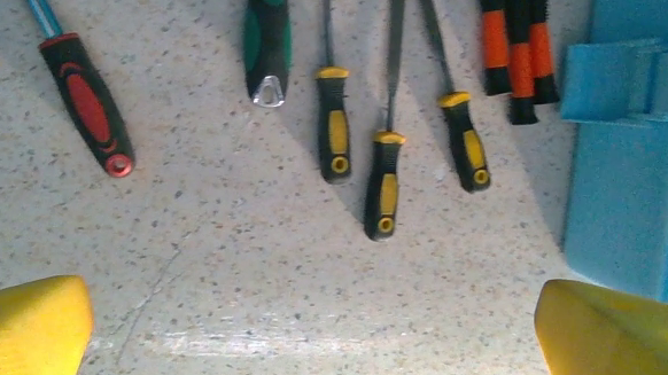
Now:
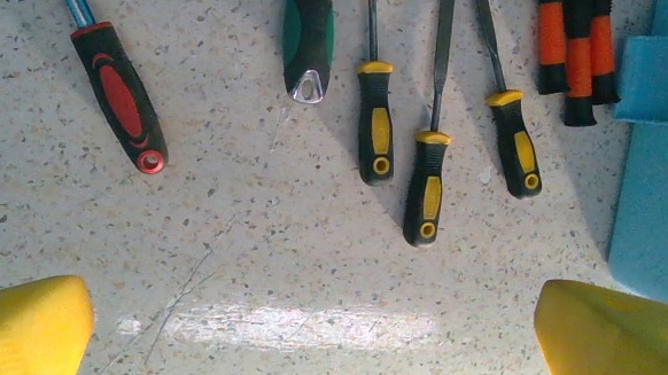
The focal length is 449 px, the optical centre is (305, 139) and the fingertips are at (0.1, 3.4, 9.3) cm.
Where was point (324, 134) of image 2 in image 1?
[285, 136]
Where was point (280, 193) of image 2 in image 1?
[245, 193]
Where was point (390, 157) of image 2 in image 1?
[348, 157]
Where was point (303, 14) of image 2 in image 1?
[262, 23]
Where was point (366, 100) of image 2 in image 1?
[324, 103]
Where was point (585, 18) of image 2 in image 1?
[525, 25]
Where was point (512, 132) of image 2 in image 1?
[461, 131]
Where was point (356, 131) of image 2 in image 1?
[315, 133]
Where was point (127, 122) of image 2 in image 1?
[96, 128]
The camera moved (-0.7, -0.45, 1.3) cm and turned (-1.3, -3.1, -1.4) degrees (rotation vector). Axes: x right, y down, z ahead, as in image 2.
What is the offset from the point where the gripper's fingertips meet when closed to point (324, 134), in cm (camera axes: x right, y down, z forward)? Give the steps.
In image 1: (285, 136)
Lens distortion: small
With the camera's turn undone = (285, 136) rotated by (1.3, 3.1, 1.4) degrees = (310, 126)
Disparity in x = 310 − 324 = -14 px
Pixels from centre = 310 − 305 = 5 px
Depth = (focal length × move right − pixels from centre × move ahead) / disparity = (449 × (-0.7) − 5 × 1.3) / (-14) = (-314.3 − 6.5) / (-14) = -320.8 / (-14) = 22.9 cm
Right of the camera = (x − centre x) × depth / focal length = (324 − 305) × 22.9 / 449 = 1.0 cm
Down from the camera = (y − centre y) × depth / focal length = (134 − 139) × 22.9 / 449 = -0.3 cm
From the fingertips = (right, down, depth) − fingertips = (1.0, -0.3, 22.9) − (0.1, 3.4, 9.3) = (0.9, -3.7, 13.6) cm
If I closed now, would that point be between the fingertips? no
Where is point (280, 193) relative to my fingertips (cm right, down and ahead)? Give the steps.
In image 1: (245, 193)
Lens distortion: small
With the camera's turn undone = (245, 193) rotated by (1.3, 3.1, 1.4) degrees = (269, 181)
Disparity in y = 181 − 193 = -12 px
Pixels from centre = 181 − 139 = 42 px
Depth = (focal length × move down − pixels from centre × move ahead) / disparity = (449 × (-0.45) − 42 × 1.3) / (-12) = (-202.05 − 54.6) / (-12) = -256.65 / (-12) = 21.4 cm
Right of the camera = (x − centre x) × depth / focal length = (280 − 305) × 21.4 / 449 = -1.2 cm
Down from the camera = (y − centre y) × depth / focal length = (193 − 139) × 21.4 / 449 = 2.6 cm
From the fingertips = (right, down, depth) − fingertips = (-1.2, 2.6, 21.4) − (0.1, 3.4, 9.3) = (-1.3, -0.8, 12.1) cm
If I closed now, would that point be between the fingertips? no
